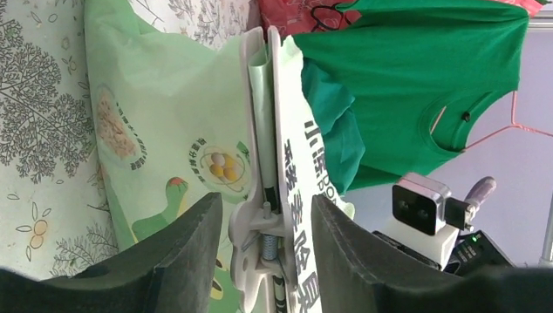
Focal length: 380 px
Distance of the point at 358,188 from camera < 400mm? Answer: No.
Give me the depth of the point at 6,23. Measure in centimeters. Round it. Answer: Roughly 18cm.
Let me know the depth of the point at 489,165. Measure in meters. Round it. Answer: Roughly 0.77m.
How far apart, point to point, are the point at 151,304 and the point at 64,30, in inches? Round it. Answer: Roughly 8in.
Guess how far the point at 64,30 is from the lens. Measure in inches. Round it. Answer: Roughly 9in.
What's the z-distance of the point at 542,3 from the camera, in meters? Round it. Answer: Roughly 0.60m.
